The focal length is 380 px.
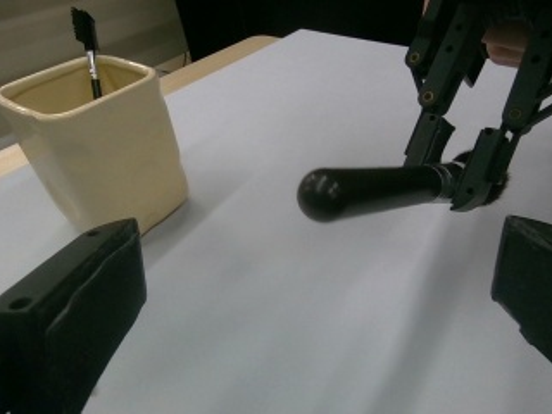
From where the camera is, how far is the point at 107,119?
0.723 ft

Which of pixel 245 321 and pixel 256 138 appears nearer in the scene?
pixel 245 321

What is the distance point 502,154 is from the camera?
0.163m

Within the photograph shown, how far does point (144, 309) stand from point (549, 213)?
29.4 centimetres

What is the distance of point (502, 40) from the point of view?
187 mm

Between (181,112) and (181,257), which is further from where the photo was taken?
(181,112)

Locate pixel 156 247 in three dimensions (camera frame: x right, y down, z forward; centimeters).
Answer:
(-8.8, 3.0, 27.6)

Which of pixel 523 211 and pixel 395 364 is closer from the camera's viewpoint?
pixel 395 364

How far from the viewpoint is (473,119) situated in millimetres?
378

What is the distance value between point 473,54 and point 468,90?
282 mm

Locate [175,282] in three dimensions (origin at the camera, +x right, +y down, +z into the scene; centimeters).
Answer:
(-6.7, 5.0, 25.0)

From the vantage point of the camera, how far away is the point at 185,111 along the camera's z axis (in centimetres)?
43.6

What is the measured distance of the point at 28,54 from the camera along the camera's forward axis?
1.284 meters

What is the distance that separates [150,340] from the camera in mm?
218

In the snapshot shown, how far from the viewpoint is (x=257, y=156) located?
0.356 metres

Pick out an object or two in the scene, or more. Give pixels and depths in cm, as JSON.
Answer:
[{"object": "handle", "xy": [330, 195], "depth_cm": 10.7}]

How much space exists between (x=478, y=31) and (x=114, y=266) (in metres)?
0.189

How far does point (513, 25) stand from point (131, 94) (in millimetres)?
211
